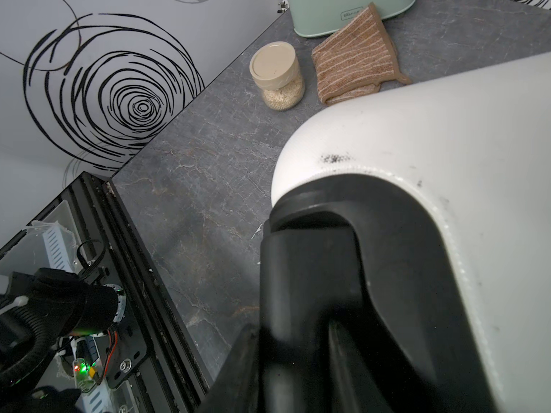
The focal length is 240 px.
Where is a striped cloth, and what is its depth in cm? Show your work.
Pixel: (355, 58)
Edges: (317, 78), (391, 42)
Apparent span = √((391 - 317)² + (78 - 42)²) = 82 px
Real span ≈ 13.4 cm
Distance = focal length × real span / apparent span = 240 × 13.4 / 82 = 39.2 cm
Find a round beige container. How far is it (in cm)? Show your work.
Pixel: (274, 66)
Edges: (255, 83), (299, 70)
Apparent span = √((299 - 255)² + (83 - 70)²) = 46 px
Real span ≈ 7.5 cm
Distance = focal length × real span / apparent span = 240 × 7.5 / 46 = 39.1 cm
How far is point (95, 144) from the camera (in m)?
0.515
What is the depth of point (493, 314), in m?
0.068
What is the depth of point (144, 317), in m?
0.364
